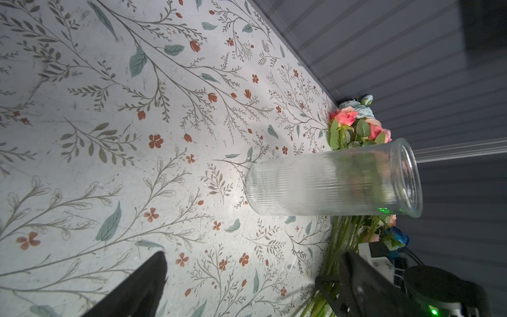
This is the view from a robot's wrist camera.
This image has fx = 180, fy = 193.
Would someone who claims the bloom at (150,215) lies left of the image centre be mistaken?

no

If air were blown at the floral table cover at (154,95) from the outside inward toward the photo's middle, which way would the floral table cover at (154,95) be pushed, right or left?

right

